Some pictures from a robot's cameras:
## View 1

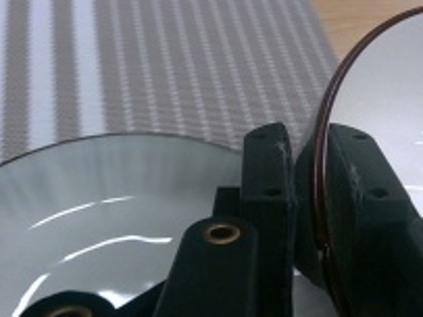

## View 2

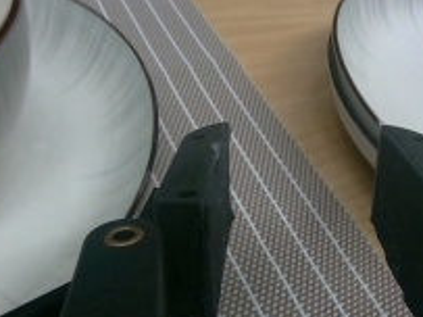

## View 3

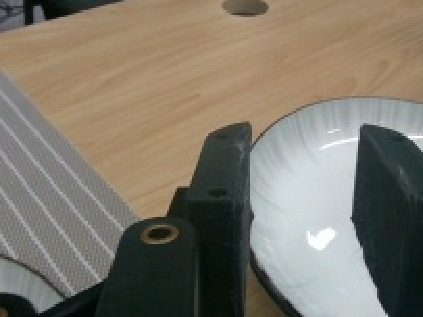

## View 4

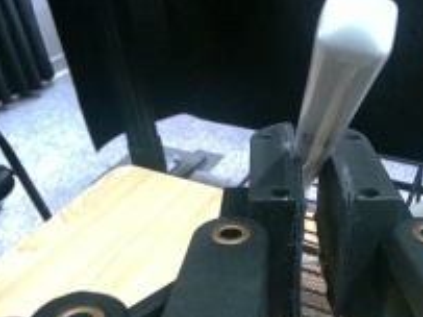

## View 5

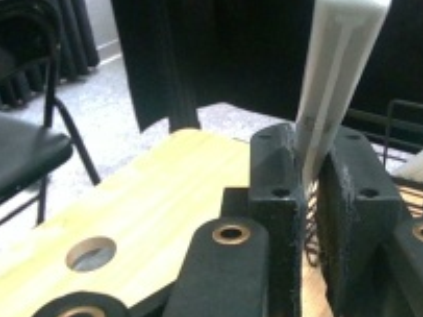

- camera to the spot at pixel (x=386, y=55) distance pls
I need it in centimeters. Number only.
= 124
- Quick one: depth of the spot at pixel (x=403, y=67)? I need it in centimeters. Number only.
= 122
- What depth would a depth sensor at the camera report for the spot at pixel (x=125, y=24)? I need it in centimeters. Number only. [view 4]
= 139
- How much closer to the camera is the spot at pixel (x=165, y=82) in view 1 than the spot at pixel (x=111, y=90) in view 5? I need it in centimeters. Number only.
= 211
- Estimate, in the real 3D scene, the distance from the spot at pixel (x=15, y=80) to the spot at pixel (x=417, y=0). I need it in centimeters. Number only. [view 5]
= 181
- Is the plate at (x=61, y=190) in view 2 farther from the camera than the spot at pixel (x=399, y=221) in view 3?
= yes
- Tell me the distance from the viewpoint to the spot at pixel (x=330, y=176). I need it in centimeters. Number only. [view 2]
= 19
